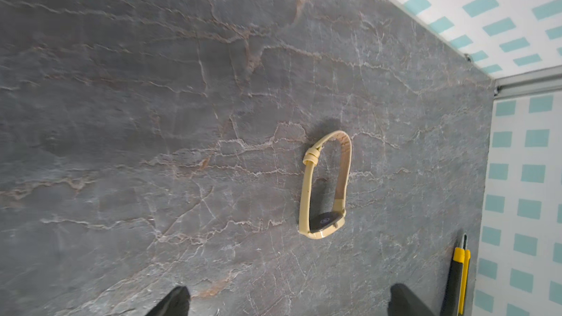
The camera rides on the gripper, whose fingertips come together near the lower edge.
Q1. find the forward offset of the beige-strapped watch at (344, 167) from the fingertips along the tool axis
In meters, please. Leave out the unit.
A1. 0.133

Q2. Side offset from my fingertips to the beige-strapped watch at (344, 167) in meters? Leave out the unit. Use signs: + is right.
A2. 0.052

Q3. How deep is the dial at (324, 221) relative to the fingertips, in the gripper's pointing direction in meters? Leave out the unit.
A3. 0.099

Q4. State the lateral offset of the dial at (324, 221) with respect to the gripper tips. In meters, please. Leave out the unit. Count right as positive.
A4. 0.031

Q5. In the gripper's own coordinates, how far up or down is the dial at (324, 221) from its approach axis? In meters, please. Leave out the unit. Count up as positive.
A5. -0.042

